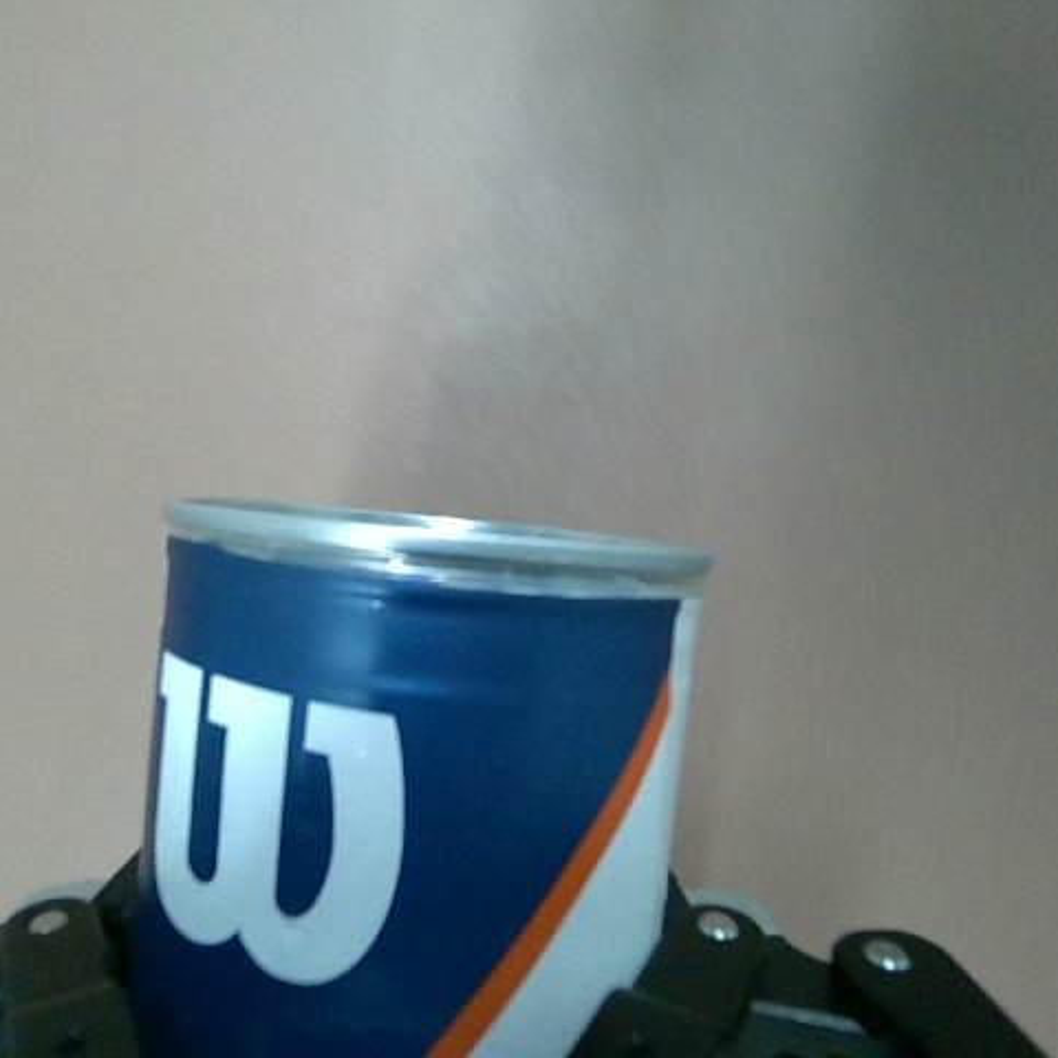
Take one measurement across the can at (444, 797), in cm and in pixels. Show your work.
True size ≈ 6.2 cm
Opposite edges: (151, 774), (674, 816)
Apparent size = sqrt((674 - 151)^2 + (816 - 774)^2) = 525 px
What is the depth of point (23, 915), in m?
0.11
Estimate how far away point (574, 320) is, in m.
0.22
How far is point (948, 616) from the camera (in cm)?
20.6
